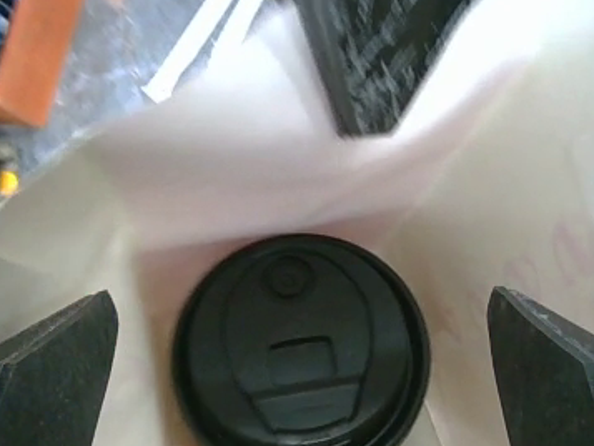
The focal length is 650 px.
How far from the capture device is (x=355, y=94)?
0.374 feet

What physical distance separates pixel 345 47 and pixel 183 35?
0.36 meters

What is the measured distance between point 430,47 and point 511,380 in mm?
69

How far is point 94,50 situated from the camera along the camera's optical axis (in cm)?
46.5

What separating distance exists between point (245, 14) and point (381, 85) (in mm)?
337

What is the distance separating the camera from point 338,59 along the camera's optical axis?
0.11 metres

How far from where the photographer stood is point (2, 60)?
1.379 ft

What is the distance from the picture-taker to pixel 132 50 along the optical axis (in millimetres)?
454

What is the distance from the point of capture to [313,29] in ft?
0.34

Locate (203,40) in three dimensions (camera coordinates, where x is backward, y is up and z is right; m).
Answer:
(-0.436, 0.121, -0.062)

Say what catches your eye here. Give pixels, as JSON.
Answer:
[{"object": "takeout coffee", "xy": [303, 363]}, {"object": "open paper bag", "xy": [564, 158]}]

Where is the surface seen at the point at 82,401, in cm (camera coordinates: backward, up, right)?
(-12.9, -3.5, -4.2)

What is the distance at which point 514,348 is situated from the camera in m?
0.13

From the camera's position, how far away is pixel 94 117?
450 millimetres
